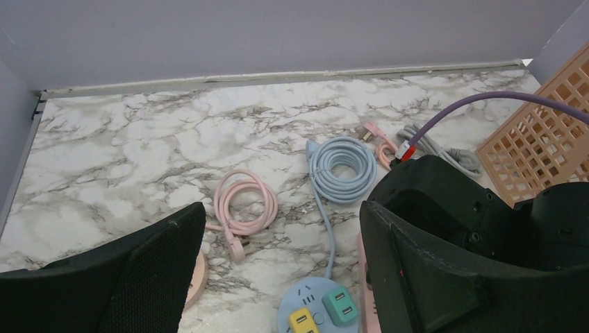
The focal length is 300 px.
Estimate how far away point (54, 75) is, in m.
0.591
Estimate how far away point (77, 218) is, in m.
0.470
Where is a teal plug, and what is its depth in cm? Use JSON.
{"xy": [338, 302], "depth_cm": 36.8}
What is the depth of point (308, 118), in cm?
61.6
